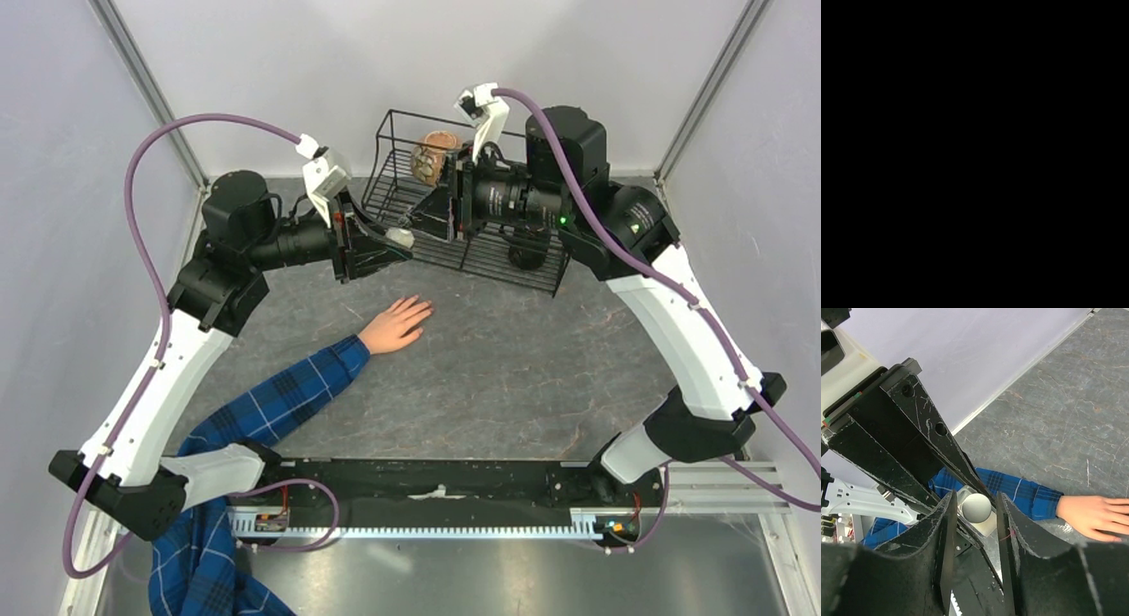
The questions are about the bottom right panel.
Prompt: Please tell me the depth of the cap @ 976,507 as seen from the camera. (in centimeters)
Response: 14.0 centimeters

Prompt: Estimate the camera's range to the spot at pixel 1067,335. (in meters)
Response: 0.765 meters

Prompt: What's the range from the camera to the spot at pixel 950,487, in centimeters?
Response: 67.3 centimeters

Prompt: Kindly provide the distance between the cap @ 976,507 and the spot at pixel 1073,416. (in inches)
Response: 23.1 inches

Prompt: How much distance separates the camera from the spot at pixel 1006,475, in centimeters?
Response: 62.4 centimeters

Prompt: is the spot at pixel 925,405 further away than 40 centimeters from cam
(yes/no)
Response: no

